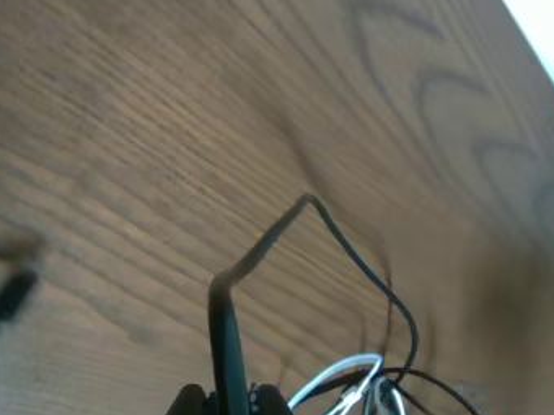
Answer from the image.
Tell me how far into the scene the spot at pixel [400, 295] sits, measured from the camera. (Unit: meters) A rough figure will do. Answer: 0.46 m
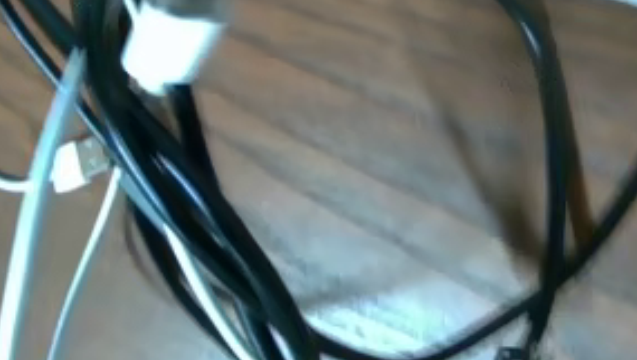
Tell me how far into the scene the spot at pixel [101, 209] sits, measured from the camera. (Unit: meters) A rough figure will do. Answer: 0.23 m
